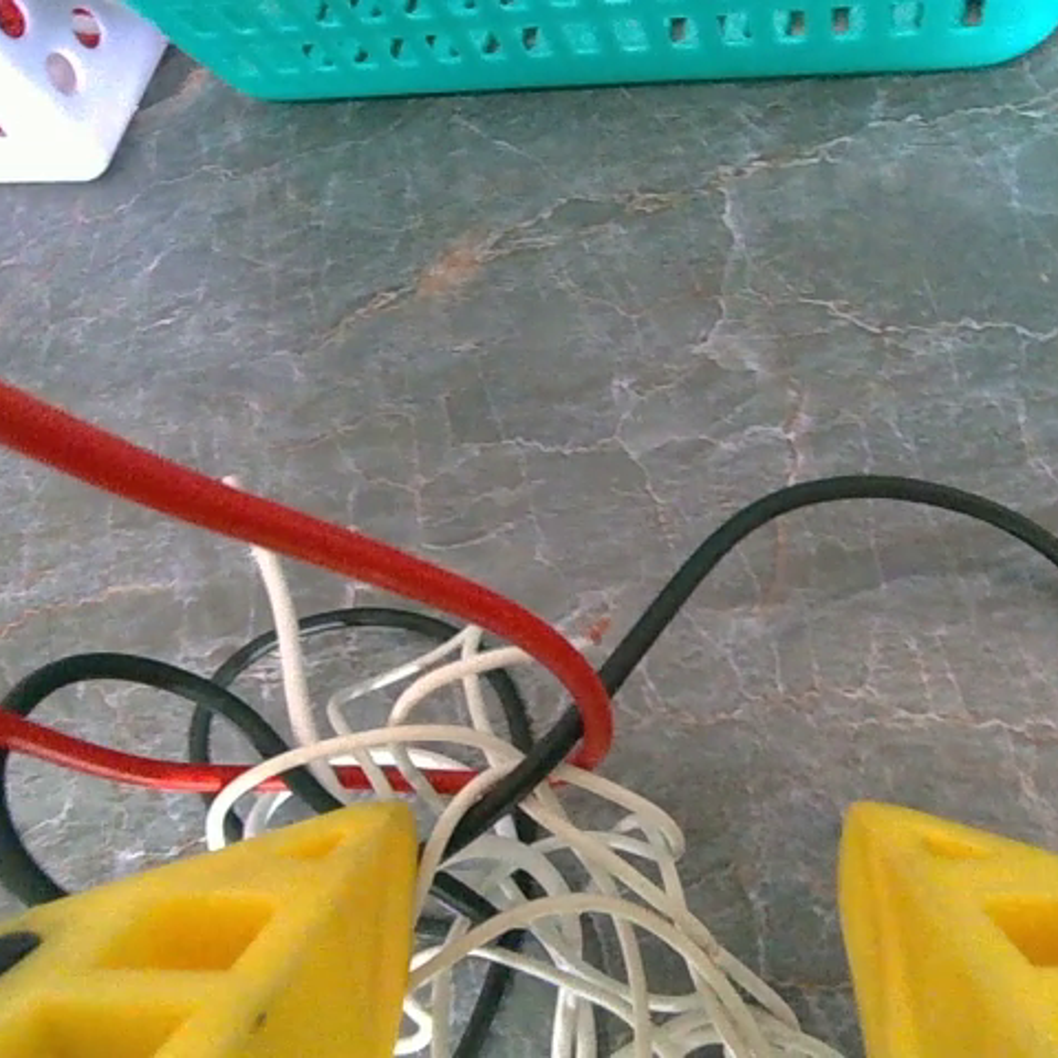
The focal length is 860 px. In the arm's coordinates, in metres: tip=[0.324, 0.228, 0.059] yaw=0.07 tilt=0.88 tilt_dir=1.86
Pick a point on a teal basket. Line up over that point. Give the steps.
Teal basket: at (574, 34)
Spot straight below the gripper: (703, 857)
Offset right in the image ≈ -0.016 m
Offset up in the image ≈ 0.155 m
Image right, in the arm's axes = (cos(yaw), sin(yaw)) = (cos(0.07), sin(0.07)) = (0.998, 0.070)
Image up, in the arm's axes = (-sin(yaw), cos(yaw)) = (-0.070, 0.998)
Move = offset right * image right + offset up * image up = -0.016 * (0.998, 0.070) + 0.155 * (-0.070, 0.998) = (-0.027, 0.154) m
Goal = tip + move = (0.324, 0.228) + (-0.027, 0.154) = (0.297, 0.382) m
Distance to move = sqrt((-0.027)^2 + 0.154^2) = 0.156 m
Already lined up (within 0.02 m)? 0.156 >= 0.02, so no
